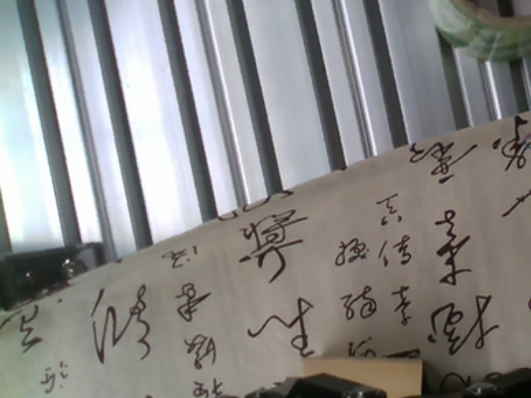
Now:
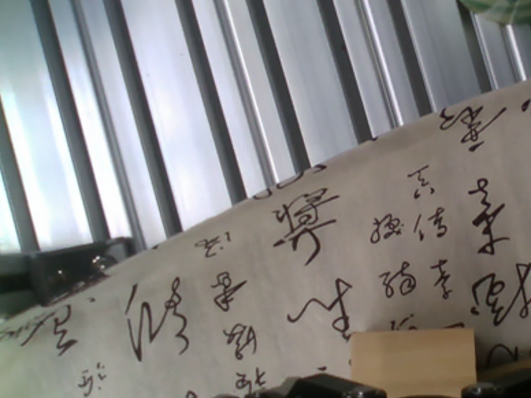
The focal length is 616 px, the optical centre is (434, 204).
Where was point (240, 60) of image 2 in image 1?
[220, 76]
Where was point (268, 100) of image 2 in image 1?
[246, 117]
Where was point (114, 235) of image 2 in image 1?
[85, 240]
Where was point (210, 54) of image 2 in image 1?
[191, 67]
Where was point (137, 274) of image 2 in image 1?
[105, 280]
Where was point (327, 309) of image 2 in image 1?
[287, 327]
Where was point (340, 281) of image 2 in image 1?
[301, 300]
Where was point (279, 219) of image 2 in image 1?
[247, 236]
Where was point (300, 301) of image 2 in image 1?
[261, 317]
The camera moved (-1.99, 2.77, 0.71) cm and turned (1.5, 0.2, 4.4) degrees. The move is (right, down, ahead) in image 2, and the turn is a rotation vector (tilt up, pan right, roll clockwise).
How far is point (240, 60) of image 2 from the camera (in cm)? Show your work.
Same point in image 1: (220, 76)
Lens distortion: small
With the camera's turn undone = (220, 76) rotated by (-1.5, -0.2, -4.4) degrees = (210, 109)
Parallax in y = 109 - 60 = 49 px
Pixels from centre = 109 - 204 = -95 px
Depth = (focal length × move down - pixels from centre × move ahead) / parallax = (616 × 2.77 - (-95) × 0.71) / 49 = (1706.32 - (-67.45)) / 49 = 1773.77 / 49 = 36.2 cm
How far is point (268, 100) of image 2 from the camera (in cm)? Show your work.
Same point in image 1: (246, 117)
Lens distortion: small
With the camera's turn undone = (246, 117) rotated by (-1.5, -0.2, -4.4) degrees = (239, 148)
Parallax in y = 148 - 100 = 48 px
Pixels from centre = 148 - 204 = -56 px
Depth = (focal length × move down - pixels from centre × move ahead) / parallax = (616 × 2.77 - (-56) × 0.71) / 48 = (1706.32 - (-39.76)) / 48 = 1746.08 / 48 = 36.4 cm
